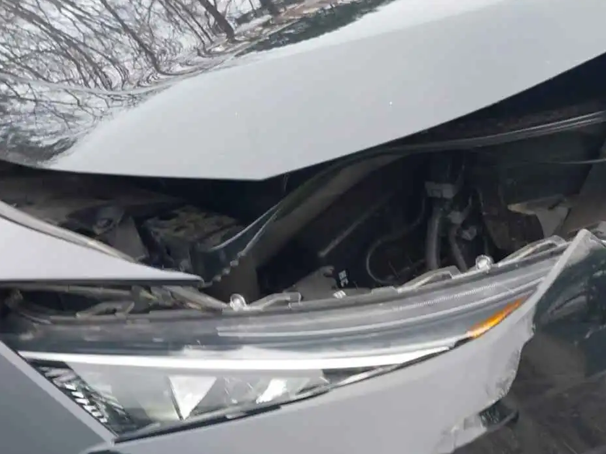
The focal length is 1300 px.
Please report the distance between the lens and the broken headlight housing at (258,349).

~1.243m

